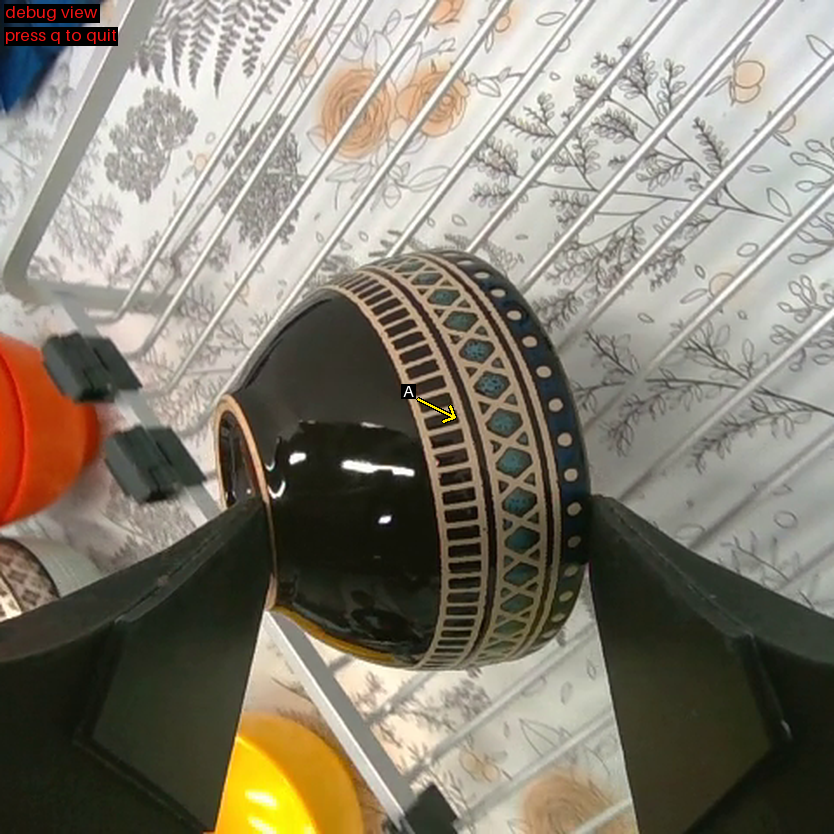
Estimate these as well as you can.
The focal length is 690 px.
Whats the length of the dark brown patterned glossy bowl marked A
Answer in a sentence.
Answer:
The object referred to as the dark brown patterned glossy bowl marked A is roughly 9.5cm long.
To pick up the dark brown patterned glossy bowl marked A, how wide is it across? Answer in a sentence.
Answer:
To grasp the dark brown patterned glossy bowl marked A, the gripper must open about 6.7cm.
